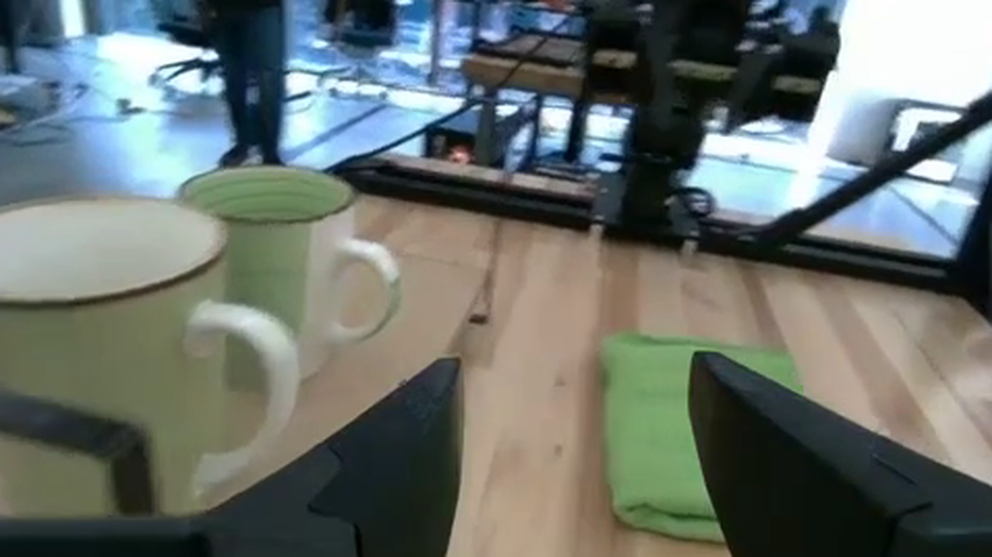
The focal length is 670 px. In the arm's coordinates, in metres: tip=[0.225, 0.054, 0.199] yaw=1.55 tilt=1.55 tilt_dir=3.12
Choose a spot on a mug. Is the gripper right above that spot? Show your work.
Mug: at (75, 282)
Going straight down, the gripper lands: below the picture
Offset right in the picture ~ -0.151 m
Offset up in the picture ~ 0.108 m
Picture right, in the arm's axes = (cos(yaw), sin(yaw)) = (cos(1.55), sin(1.55)) = (0.021, 1.000)
Picture up, in the arm's axes = (-sin(yaw), cos(yaw)) = (-1.000, 0.021)
Move = offset right * picture right + offset up * picture up = -0.151 * (0.021, 1.000) + 0.108 * (-1.000, 0.021) = (-0.111, -0.149) m
New position = tip + move = (0.225, 0.054) + (-0.111, -0.149) = (0.114, -0.095) m
Distance to move = sqrt((-0.111)**2 + (-0.149)**2) = 0.186 m
Lined up (within 0.02 m)? 0.186 >= 0.02, so no
